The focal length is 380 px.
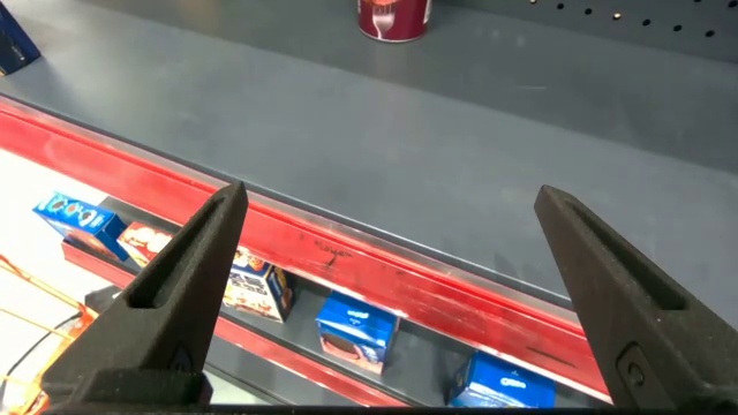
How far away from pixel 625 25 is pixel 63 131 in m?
0.490

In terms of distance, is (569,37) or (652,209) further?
(569,37)

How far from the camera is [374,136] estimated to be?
0.288 metres

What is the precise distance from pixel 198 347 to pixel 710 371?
0.100m

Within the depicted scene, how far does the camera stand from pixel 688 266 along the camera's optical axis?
231 millimetres

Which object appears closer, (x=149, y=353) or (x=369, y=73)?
(x=149, y=353)

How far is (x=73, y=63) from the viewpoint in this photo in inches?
13.15

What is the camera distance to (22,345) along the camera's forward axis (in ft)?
3.519

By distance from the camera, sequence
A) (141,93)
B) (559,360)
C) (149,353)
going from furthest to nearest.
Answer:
(141,93), (559,360), (149,353)

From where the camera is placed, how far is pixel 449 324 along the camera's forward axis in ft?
0.803

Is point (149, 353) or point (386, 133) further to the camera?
point (386, 133)

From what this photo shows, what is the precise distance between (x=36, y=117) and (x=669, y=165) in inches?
18.97

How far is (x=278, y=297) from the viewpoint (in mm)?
548

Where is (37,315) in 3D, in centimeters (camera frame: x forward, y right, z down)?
(110.9, -97.5, 32.6)

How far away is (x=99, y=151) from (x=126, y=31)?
165 mm

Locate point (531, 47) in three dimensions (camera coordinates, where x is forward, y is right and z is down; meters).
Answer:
(0.364, 0.159, -0.153)

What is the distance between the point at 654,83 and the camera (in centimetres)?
33.9

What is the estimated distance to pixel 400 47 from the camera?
1.172 feet

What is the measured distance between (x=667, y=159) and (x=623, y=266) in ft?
0.855

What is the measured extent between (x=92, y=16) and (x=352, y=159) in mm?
332

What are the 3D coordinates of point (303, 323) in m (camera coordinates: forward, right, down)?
(0.590, -0.099, 0.185)

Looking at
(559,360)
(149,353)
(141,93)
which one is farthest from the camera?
(141,93)

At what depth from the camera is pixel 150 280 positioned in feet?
0.270
